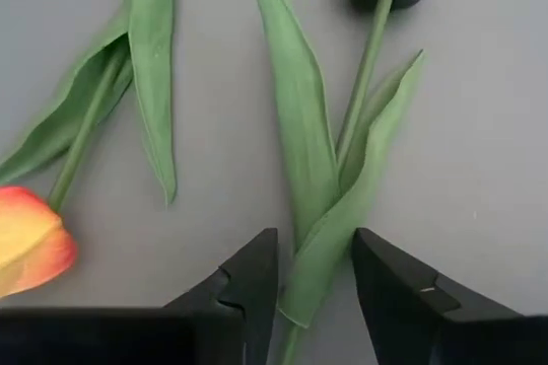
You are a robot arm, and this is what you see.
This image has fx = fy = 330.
need to line up on the stem at (x=351, y=120), how much each way
Use inches.
=> Correction is 0.5 inches right and 1.4 inches up.
how far in front of the tool tip is the stem at (x=351, y=120), along the approach
Use inches.
=> 0.8 inches or so.
